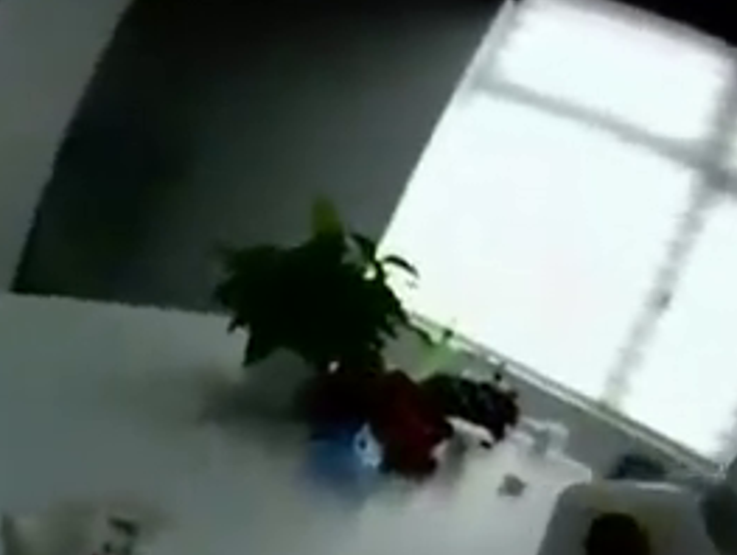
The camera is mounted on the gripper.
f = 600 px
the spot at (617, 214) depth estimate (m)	2.2
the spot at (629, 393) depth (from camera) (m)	2.1
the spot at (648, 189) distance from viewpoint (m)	2.2
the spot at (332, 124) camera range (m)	2.8
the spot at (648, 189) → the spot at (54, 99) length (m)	2.6
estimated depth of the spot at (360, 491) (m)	0.8
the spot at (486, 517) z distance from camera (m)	0.9
